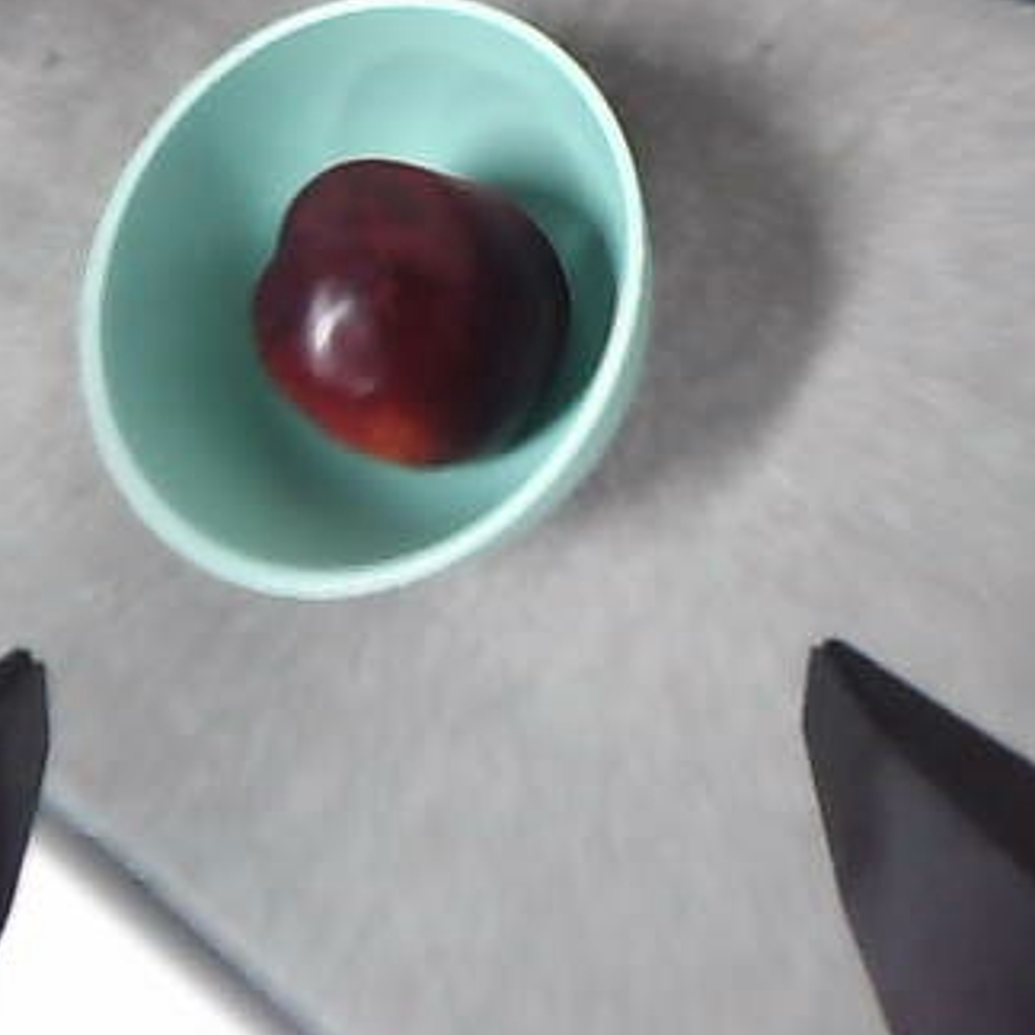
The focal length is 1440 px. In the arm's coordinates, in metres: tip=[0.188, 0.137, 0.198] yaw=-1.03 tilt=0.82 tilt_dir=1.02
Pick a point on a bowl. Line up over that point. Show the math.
Bowl: pixel (161, 352)
Going straight down, the gripper lands at: (833, 782)
Error right in the picture ≈ -0.129 m
Error up in the picture ≈ 0.089 m
Picture right, in the arm's axes = (cos(yaw), sin(yaw)) = (cos(-1.03), sin(-1.03)) = (0.515, -0.857)
Picture up, in the arm's axes = (-sin(yaw), cos(yaw)) = (0.857, 0.515)
Move = error right × picture right + error up × picture up = -0.129 × (0.515, -0.857) + 0.089 × (0.857, 0.515) = (0.010, 0.156) m
New position = tip + move = (0.188, 0.137) + (0.010, 0.156) = (0.198, 0.293) m
Length of the move = √(0.010² + 0.156²) = 0.156 m
Lined up to begin with (within 0.02 m)? 0.156 ≥ 0.02, so no
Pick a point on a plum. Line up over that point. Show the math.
Plum: pixel (407, 305)
Going straight down, the gripper lands at: (833, 782)
Error right in the picture ≈ -0.057 m
Error up in the picture ≈ 0.081 m
Picture right, in the arm's axes = (cos(yaw), sin(yaw)) = (cos(-1.03), sin(-1.03)) = (0.515, -0.857)
Picture up, in the arm's axes = (-sin(yaw), cos(yaw)) = (0.857, 0.515)
Move = error right × picture right + error up × picture up = -0.057 × (0.515, -0.857) + 0.081 × (0.857, 0.515) = (0.040, 0.091) m
New position = tip + move = (0.188, 0.137) + (0.040, 0.091) = (0.228, 0.228) m
Length of the move = √(0.040² + 0.091²) = 0.099 m
Lined up to begin with (within 0.02 m)? 0.099 ≥ 0.02, so no
